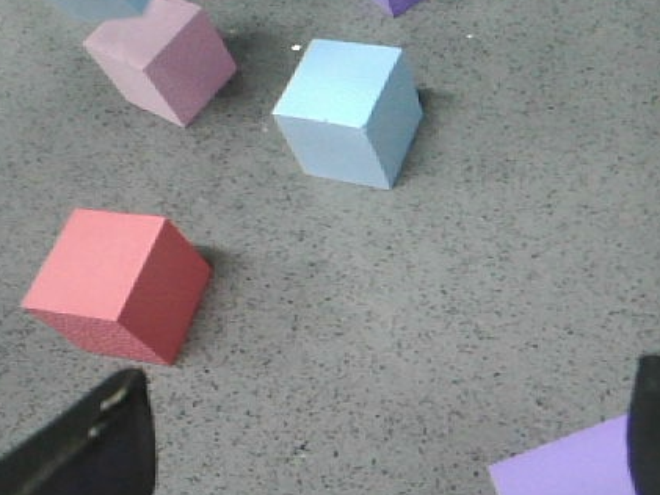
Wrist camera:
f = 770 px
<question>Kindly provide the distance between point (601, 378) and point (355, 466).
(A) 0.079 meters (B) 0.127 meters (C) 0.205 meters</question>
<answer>(B)</answer>
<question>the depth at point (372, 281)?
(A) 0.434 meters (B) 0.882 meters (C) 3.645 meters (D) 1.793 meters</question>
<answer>(A)</answer>
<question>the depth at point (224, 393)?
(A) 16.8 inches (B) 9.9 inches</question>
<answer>(A)</answer>
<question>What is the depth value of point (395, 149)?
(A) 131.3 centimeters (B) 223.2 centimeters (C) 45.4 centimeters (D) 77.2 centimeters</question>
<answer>(C)</answer>
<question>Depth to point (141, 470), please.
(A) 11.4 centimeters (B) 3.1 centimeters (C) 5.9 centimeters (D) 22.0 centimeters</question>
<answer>(A)</answer>
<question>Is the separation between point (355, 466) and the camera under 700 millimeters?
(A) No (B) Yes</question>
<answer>(B)</answer>
